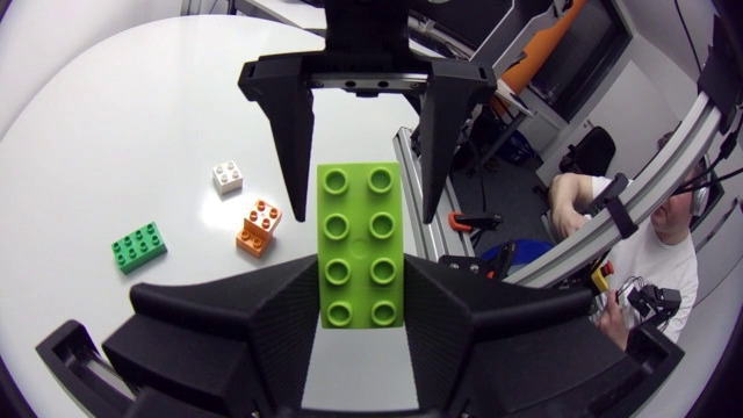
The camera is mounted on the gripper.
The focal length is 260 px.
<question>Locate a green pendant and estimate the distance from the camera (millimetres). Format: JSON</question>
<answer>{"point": null, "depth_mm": null}</answer>
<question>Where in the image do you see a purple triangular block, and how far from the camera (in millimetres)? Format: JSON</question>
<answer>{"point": null, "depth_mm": null}</answer>
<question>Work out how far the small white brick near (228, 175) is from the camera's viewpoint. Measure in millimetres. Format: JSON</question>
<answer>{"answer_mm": 300}</answer>
